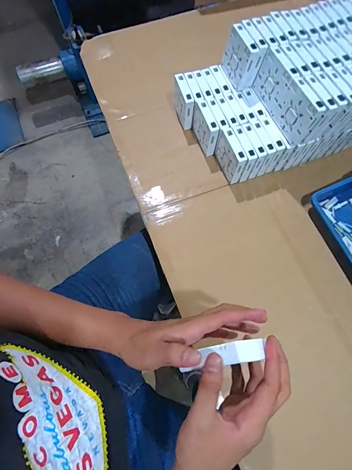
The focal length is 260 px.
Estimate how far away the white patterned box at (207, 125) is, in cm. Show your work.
Edge pixels: (195, 104), (215, 148)
Physical size ≈ 11.2 cm
Apparent size = √((215 - 195)² + (148 - 104)²) = 48 px
Depth = focal length · physical size / apparent size = 260 · 11.2 / 48 = 60.7 cm
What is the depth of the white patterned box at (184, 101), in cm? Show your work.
Edge pixels: (183, 74), (184, 130)
Physical size ≈ 13.3 cm
Apparent size = √((184 - 183)² + (130 - 74)²) = 56 px
Depth = focal length · physical size / apparent size = 260 · 13.3 / 56 = 61.8 cm
